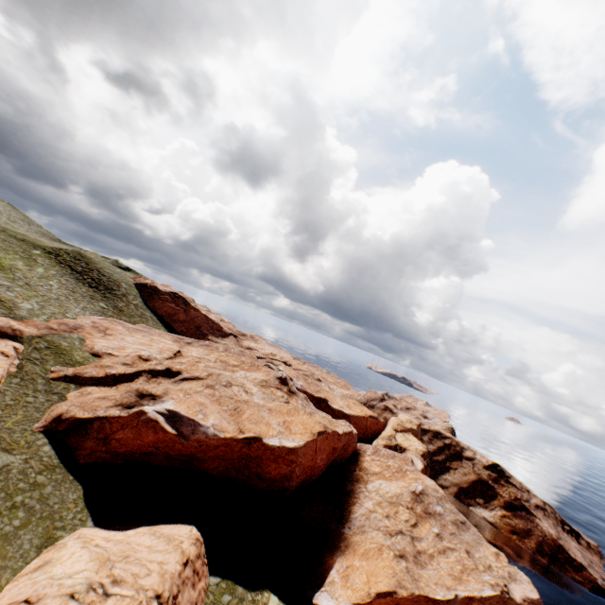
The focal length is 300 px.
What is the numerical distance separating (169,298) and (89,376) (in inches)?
1590

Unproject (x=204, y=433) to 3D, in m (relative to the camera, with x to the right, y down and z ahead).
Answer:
(-9.05, 12.11, 27.98)

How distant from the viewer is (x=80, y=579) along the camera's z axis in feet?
49.6

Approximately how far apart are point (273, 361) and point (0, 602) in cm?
5399

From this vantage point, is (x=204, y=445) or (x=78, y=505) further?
(x=204, y=445)

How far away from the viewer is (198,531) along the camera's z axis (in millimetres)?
23359

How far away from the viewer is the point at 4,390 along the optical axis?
25.4m

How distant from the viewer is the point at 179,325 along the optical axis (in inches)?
2739

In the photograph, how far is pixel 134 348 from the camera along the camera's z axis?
41.9 m

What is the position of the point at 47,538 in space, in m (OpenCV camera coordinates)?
(-15.44, 14.29, 18.33)

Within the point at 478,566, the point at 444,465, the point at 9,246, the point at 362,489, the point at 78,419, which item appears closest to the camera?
the point at 78,419

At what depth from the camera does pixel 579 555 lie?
50.5m

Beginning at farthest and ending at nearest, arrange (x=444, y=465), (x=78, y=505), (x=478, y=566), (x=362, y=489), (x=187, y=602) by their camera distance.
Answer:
(x=444, y=465)
(x=362, y=489)
(x=478, y=566)
(x=78, y=505)
(x=187, y=602)

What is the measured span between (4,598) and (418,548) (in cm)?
3415

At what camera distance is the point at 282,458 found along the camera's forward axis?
3181 centimetres

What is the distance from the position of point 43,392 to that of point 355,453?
43.7 metres

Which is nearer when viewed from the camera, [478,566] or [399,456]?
[478,566]

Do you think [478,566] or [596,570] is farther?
[596,570]

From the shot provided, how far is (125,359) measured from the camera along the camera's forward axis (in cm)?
3678

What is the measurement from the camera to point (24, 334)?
31.8 m

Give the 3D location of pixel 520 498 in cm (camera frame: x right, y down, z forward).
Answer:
(4119, 3708, 5719)

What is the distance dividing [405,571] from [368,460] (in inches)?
839

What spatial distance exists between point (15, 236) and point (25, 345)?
124ft
